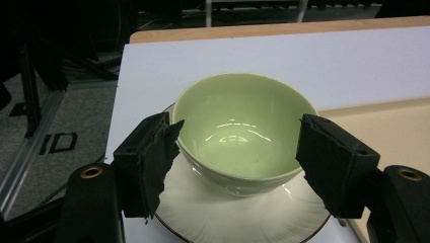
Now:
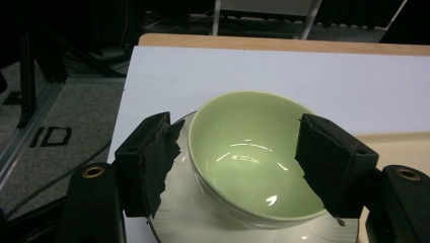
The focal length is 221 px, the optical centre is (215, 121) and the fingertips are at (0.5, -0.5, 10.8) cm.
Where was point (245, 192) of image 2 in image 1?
[236, 166]
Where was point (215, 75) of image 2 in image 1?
[204, 64]
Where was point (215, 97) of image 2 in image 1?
[197, 81]
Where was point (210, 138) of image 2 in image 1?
[196, 120]
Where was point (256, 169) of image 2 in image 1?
[244, 146]
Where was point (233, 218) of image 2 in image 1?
[227, 190]
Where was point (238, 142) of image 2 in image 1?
[225, 122]
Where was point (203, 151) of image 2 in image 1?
[190, 132]
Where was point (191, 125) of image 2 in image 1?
[174, 107]
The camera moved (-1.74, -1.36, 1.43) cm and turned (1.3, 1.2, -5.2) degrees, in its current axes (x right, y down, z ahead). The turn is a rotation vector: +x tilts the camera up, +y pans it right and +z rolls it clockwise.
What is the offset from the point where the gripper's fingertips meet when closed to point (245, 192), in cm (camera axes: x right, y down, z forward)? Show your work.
Same point in image 1: (236, 166)
Lens distortion: small
With the camera's turn undone = (236, 166) rotated by (-1.3, -1.2, 5.2) degrees = (227, 173)
Shift in y = 173 - 192 = -19 px
Pixels from centre = 173 - 121 = 52 px
Depth = (focal length * move down - pixels from centre * move ahead) / shift = (221 * (-1.36) - 52 * 1.43) / (-19) = (-300.56 - 74.36) / (-19) = -374.92 / (-19) = 19.7 cm
Right of the camera = (x - centre x) * depth / focal length = (245 - 215) * 19.7 / 221 = 2.7 cm
Down from the camera = (y - centre y) * depth / focal length = (192 - 121) * 19.7 / 221 = 6.3 cm
Offset = (right, down, depth) - fingertips = (2.7, 6.3, 19.7) - (0.5, -0.5, 10.8) = (2.2, 6.8, 8.9) cm
Would the fingertips close on that exact spot? no
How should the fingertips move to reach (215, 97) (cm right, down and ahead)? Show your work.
Same point in image 1: (197, 81)
Lens distortion: small
With the camera's turn undone = (197, 81) rotated by (-1.3, -1.2, 5.2) degrees = (196, 84)
Shift in x = 196 - 215 = -19 px
Pixels from centre = 196 - 215 = -19 px
Depth = (focal length * move right - pixels from centre * move ahead) / shift = (221 * (-1.74) - (-19) * 1.43) / (-19) = (-384.54 - (-27.17)) / (-19) = -357.37 / (-19) = 18.8 cm
Right of the camera = (x - centre x) * depth / focal length = (215 - 215) * 18.8 / 221 = 0.0 cm
Down from the camera = (y - centre y) * depth / focal length = (97 - 121) * 18.8 / 221 = -2.0 cm
Offset = (right, down, depth) - fingertips = (0.0, -2.0, 18.8) - (0.5, -0.5, 10.8) = (-0.5, -1.5, 8.0) cm
Would the fingertips close on that exact spot? no
